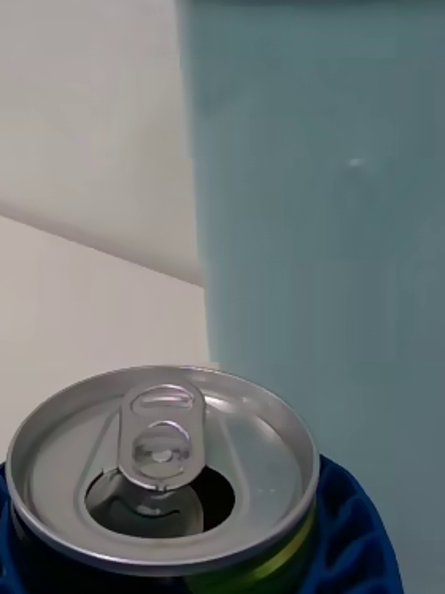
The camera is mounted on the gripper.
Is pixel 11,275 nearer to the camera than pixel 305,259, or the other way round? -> pixel 305,259
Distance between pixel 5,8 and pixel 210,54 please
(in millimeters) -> 362 mm
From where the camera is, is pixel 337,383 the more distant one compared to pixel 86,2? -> no
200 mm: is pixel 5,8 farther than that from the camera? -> yes
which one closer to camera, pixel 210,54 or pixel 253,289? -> pixel 210,54
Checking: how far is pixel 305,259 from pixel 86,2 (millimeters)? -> 312 mm
